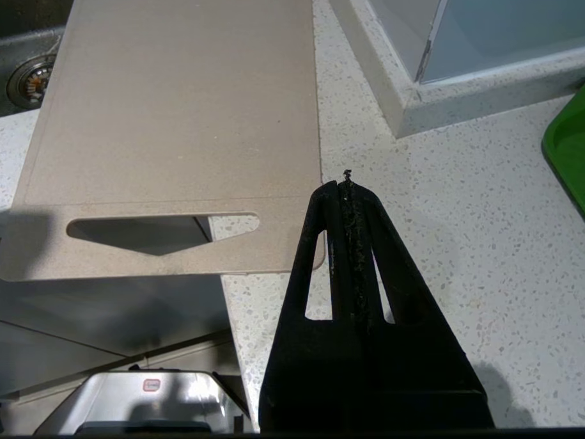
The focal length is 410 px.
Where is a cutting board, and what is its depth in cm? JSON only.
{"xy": [176, 134], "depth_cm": 37.4}
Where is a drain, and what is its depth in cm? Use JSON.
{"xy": [28, 82], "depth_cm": 66.7}
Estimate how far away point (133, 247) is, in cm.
34.1
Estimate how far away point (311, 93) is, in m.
0.392
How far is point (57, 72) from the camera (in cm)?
40.6
